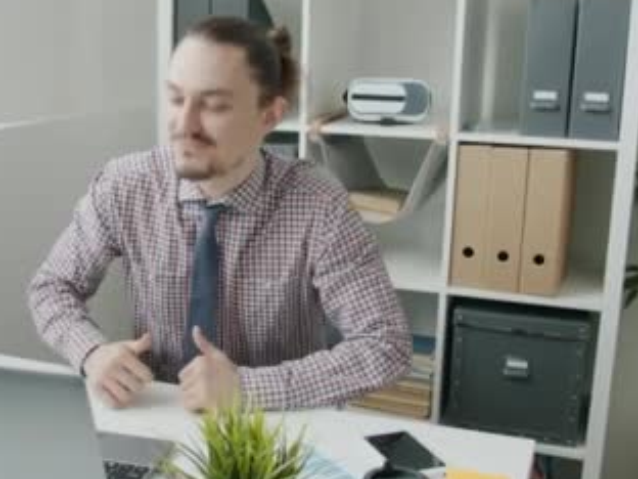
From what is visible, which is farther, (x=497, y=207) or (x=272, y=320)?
(x=497, y=207)

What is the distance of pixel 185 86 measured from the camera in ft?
5.58

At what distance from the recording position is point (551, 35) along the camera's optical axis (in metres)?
2.18

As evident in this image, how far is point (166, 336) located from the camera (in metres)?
1.82

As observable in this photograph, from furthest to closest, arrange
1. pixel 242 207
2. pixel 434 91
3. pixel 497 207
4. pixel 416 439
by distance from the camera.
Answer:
pixel 434 91 > pixel 497 207 > pixel 242 207 > pixel 416 439

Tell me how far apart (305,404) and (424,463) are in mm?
240

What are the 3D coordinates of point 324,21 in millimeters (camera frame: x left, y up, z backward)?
(-11, 541, -2402)

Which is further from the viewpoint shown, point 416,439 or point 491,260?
point 491,260

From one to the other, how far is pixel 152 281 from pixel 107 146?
0.98m

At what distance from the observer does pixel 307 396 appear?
1.50 m

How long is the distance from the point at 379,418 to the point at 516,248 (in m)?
0.92

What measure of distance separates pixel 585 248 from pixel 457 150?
58 centimetres

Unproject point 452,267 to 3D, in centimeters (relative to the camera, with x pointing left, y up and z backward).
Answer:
(-32, -7, -235)

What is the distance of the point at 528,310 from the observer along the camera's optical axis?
2368mm

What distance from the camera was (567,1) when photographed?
2.15 meters

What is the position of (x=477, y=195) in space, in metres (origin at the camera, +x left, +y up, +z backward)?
(-0.36, 0.10, -2.29)

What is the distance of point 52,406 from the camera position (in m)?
1.07

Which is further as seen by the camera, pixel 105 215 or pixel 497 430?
pixel 497 430

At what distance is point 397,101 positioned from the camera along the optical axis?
7.72 feet

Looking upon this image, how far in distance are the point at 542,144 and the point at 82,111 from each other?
50.7 inches

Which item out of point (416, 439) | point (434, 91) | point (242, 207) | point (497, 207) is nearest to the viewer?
point (416, 439)

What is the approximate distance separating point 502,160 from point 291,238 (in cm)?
70

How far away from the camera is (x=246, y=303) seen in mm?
1774
